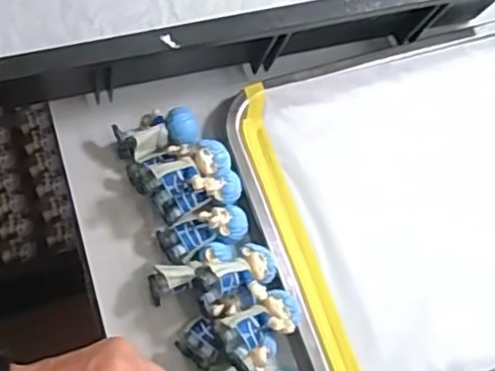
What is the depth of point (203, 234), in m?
0.45
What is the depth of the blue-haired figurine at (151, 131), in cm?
49.2
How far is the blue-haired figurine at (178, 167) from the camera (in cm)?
46.1
